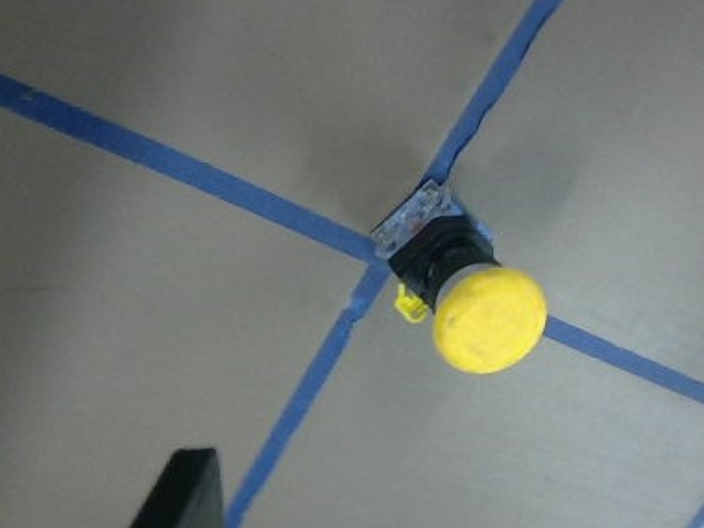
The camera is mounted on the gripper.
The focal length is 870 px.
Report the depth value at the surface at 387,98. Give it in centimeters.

around 30.8 centimeters

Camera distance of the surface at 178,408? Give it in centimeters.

around 34.8 centimeters

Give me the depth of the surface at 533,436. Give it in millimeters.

around 398 millimeters

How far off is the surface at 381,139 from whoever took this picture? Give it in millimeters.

around 315 millimeters

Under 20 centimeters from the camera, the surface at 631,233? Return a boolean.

false

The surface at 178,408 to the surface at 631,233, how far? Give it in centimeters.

around 19.9 centimeters

